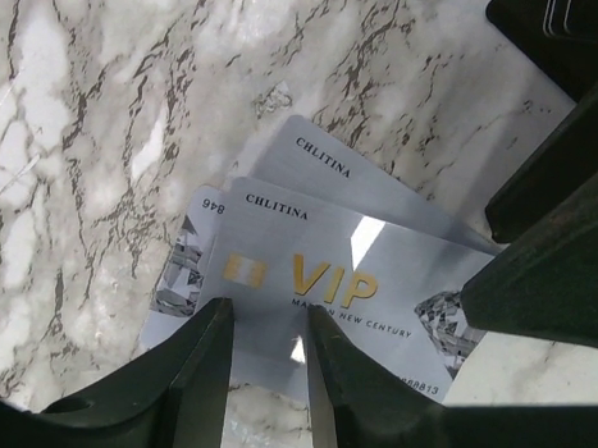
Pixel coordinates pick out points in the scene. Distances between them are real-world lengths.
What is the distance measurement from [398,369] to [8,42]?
0.15 metres

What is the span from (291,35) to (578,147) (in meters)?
0.08

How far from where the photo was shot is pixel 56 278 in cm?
14.6

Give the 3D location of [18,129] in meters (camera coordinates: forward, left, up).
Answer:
(0.136, 0.077, 0.026)

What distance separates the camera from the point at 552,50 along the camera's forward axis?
0.472 feet

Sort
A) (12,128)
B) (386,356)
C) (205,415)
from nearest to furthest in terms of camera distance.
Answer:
(205,415), (12,128), (386,356)

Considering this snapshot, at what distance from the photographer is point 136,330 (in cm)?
15.1

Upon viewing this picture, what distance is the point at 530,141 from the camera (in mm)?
150

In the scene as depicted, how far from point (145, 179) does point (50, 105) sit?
0.104 ft

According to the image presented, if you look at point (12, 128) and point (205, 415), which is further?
point (12, 128)

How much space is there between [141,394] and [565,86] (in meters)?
0.14

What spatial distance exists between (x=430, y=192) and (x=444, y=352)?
52mm

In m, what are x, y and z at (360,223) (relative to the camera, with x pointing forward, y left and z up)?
(0.149, -0.018, 0.000)

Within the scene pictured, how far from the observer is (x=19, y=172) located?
139 mm

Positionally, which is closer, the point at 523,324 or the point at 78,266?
the point at 523,324

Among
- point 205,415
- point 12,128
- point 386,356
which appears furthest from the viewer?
point 386,356

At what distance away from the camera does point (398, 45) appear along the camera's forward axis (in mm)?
141

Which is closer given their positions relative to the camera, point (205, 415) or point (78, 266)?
point (205, 415)

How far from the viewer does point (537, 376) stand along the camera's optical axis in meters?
0.17

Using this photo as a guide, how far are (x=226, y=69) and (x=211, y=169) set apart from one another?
0.090ft

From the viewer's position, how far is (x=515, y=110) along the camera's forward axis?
0.15m

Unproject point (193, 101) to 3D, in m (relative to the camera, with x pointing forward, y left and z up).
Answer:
(0.139, 0.029, 0.033)

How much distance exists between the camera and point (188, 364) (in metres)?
0.09
